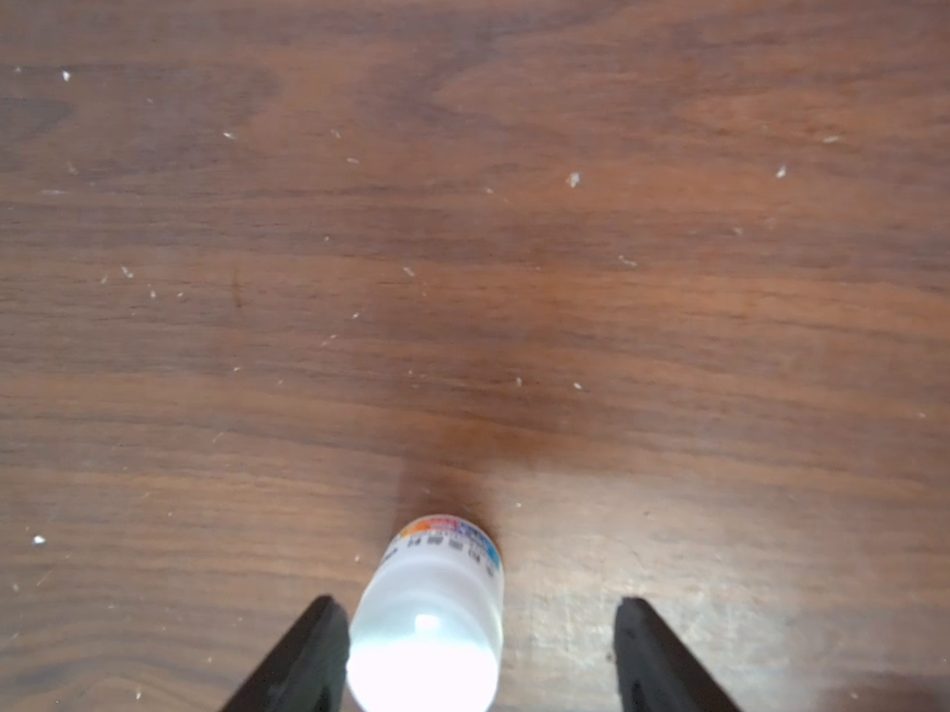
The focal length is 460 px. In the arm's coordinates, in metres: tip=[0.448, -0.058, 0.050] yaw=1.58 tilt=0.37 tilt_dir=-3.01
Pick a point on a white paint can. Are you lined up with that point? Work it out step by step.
White paint can: at (428, 616)
Where the gripper would land: (479, 539)
Offset right in the picture ≈ -0.010 m
Offset up in the picture ≈ -0.006 m
Picture right, in the arm's axes = (cos(yaw), sin(yaw)) = (cos(1.58), sin(1.58)) = (-0.009, 1.000)
Picture up, in the arm's axes = (-sin(yaw), cos(yaw)) = (-1.000, -0.009)
Move = offset right * picture right + offset up * picture up = -0.010 * (-0.009, 1.000) + (-0.006) * (-1.000, -0.009) = (0.006, -0.010) m
Goal = tip + move = (0.448, -0.058) + (0.006, -0.010) = (0.454, -0.068) m
Distance to move = sqrt(0.006^2 + (-0.010)^2) = 0.012 m
Lined up (within 0.02 m)? 0.012 < 0.02, so yes
